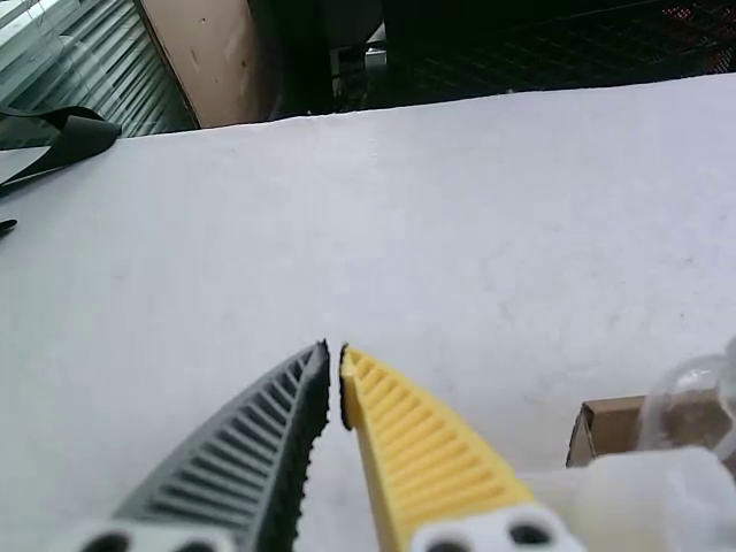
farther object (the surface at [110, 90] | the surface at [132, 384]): surface at [110, 90]
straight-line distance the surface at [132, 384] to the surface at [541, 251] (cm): 23.8
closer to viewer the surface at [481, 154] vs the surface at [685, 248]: surface at [685, 248]
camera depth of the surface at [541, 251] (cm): 29.1
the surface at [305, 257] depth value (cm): 33.0
